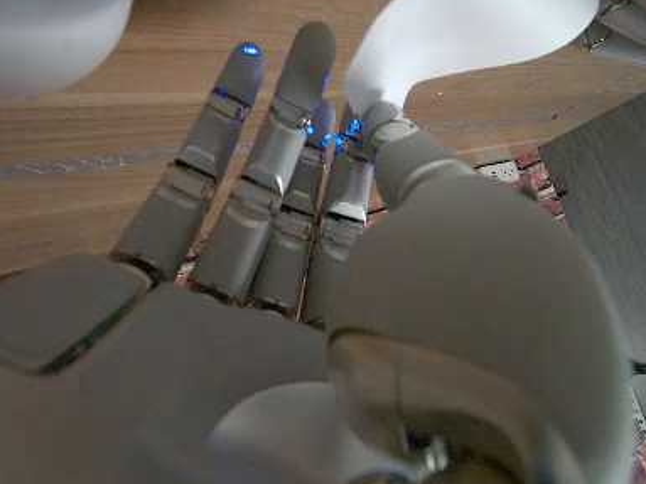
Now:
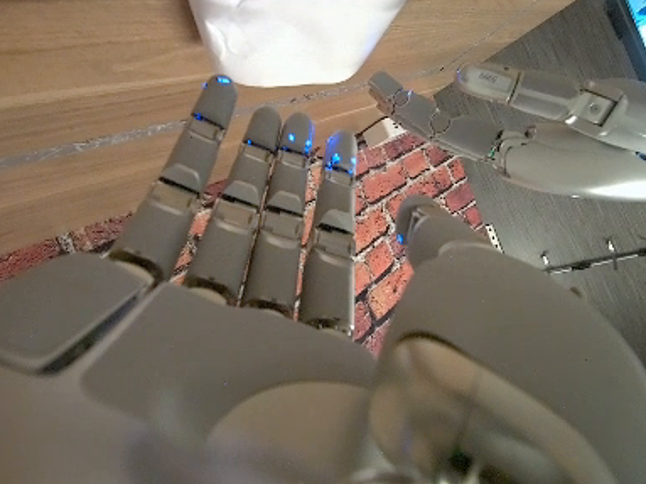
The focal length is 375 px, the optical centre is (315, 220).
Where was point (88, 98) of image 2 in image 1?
hidden
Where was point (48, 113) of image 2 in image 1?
[190, 114]
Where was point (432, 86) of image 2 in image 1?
[538, 137]
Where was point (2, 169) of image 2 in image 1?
[143, 163]
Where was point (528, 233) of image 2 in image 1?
out of view
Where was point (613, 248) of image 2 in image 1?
out of view
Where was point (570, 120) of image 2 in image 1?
moved
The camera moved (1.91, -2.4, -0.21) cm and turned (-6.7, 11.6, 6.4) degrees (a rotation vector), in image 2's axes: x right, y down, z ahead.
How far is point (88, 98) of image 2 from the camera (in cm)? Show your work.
Same point in image 1: hidden, so can't triangulate
Estimated depth ≈ 24.1 cm
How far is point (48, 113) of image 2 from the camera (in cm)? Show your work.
Same point in image 1: (190, 114)
Lens distortion: small, but non-square pixels can throw off triangulation
Estimated depth ≈ 23.6 cm
